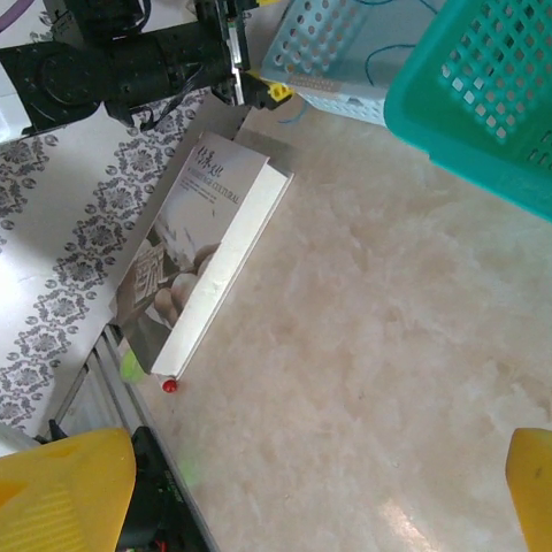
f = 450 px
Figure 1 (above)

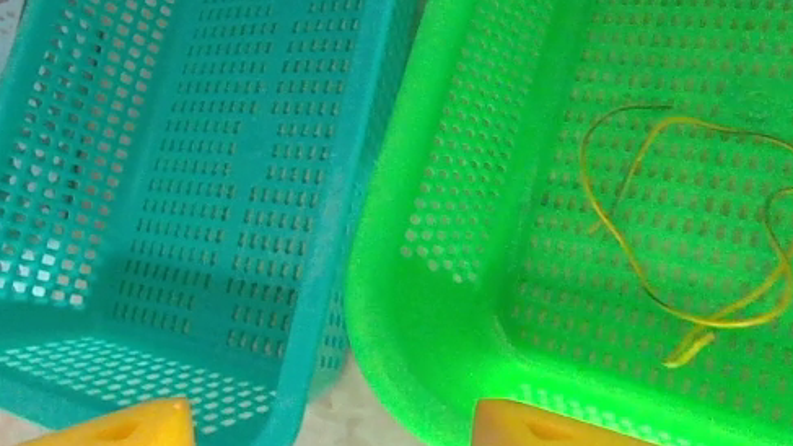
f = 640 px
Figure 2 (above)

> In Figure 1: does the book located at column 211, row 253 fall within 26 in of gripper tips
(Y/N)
Y
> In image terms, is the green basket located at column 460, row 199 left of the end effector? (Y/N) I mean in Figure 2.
N
